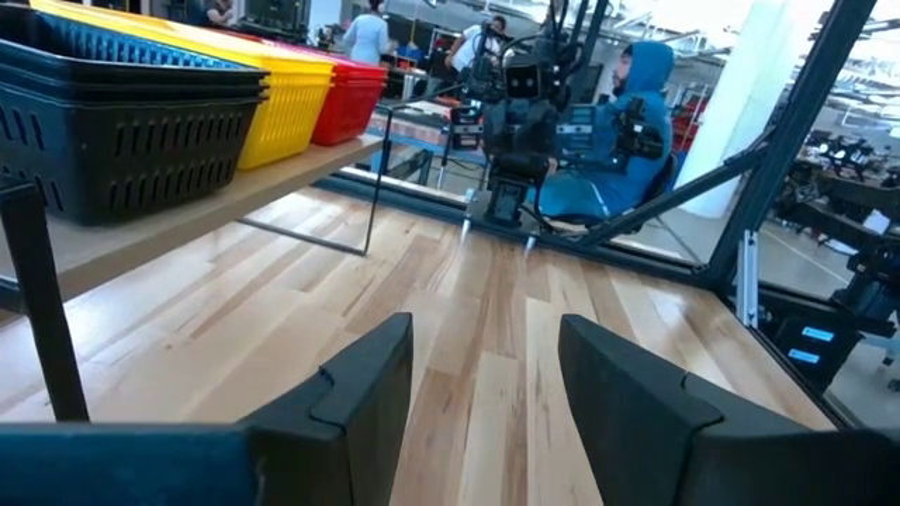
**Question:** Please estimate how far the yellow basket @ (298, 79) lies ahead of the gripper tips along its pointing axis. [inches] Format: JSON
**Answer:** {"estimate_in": 9}

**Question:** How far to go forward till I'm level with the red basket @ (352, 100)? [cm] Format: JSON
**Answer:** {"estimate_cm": 34}

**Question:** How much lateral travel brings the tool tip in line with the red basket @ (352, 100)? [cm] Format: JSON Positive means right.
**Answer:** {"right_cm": -10}

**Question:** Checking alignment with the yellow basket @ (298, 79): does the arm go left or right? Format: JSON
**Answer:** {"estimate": "left"}

